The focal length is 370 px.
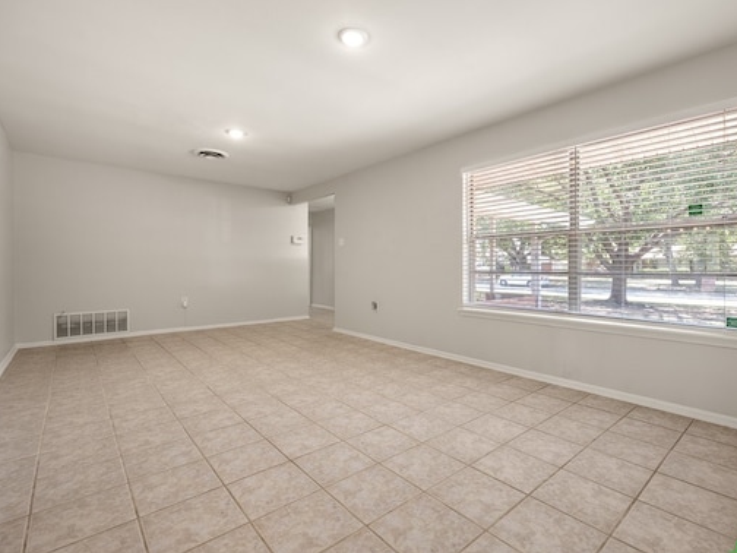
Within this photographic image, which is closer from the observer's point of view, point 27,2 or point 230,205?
point 27,2

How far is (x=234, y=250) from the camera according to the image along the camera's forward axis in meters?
6.69

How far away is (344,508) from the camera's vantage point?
5.44 ft

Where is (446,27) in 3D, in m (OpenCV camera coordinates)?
(0.48, -1.51, 2.21)

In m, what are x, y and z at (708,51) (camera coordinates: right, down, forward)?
(2.30, -1.52, 2.34)

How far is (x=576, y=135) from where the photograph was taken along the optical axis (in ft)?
9.91

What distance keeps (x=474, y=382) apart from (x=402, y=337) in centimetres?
160

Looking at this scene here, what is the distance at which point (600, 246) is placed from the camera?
2966 mm

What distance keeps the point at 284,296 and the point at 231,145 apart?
330 cm

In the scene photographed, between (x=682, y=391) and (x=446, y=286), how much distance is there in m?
2.27

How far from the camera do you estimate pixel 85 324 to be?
5462 millimetres

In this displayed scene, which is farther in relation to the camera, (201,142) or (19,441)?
(201,142)

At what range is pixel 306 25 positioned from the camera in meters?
2.26

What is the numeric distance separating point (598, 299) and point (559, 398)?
35.4 inches

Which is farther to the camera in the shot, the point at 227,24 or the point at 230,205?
the point at 230,205

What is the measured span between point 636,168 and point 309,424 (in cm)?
308

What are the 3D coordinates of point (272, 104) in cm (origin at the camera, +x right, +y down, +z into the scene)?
(-84, -154, 339)

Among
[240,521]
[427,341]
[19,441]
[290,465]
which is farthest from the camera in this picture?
[427,341]

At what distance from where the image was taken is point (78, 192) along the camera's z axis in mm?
5381

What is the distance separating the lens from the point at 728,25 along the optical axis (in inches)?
81.7

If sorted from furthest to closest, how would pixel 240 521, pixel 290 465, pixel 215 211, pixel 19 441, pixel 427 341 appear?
pixel 215 211
pixel 427 341
pixel 19 441
pixel 290 465
pixel 240 521

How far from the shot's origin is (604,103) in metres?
2.85

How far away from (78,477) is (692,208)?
406cm
